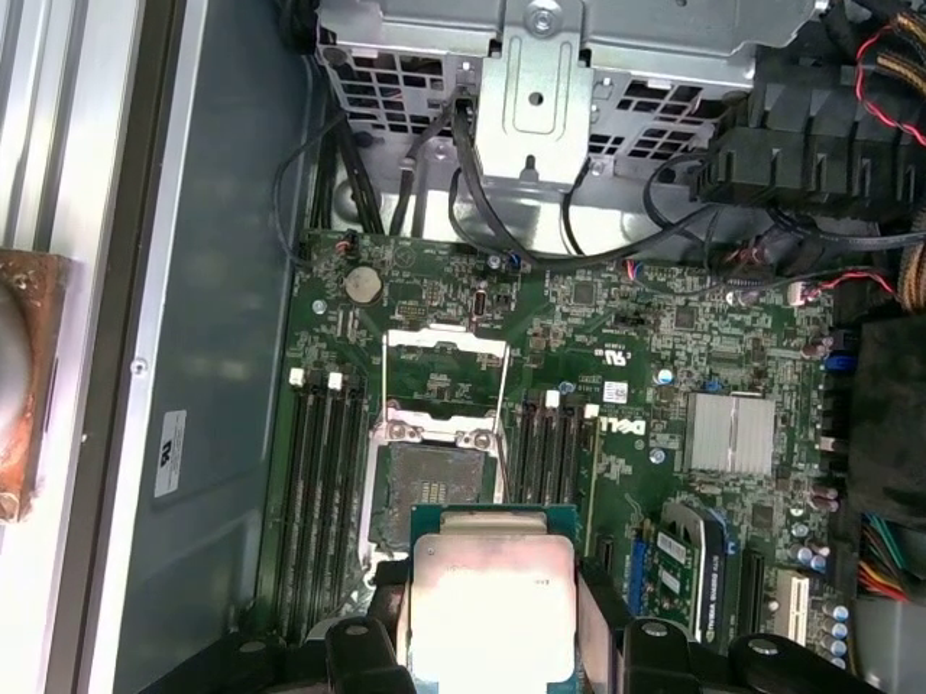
### Does the finned silver heat sink fit in 0.9 inches of space side to side? Reply YES or NO.
NO

### Can you tell how far the cpu is from the camera, in inches?
5.9

### Find the distance between the metal drive cage and the camera. Give it in inches.
9.7

### The socket and the white sticker: which one is nearer to the camera?
white sticker

